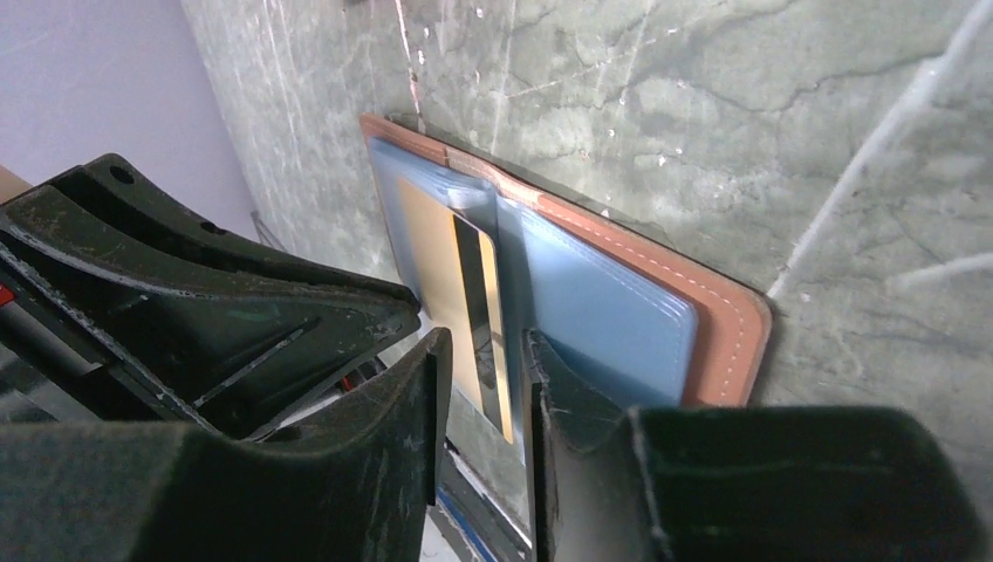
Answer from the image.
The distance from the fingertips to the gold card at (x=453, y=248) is 30 mm.
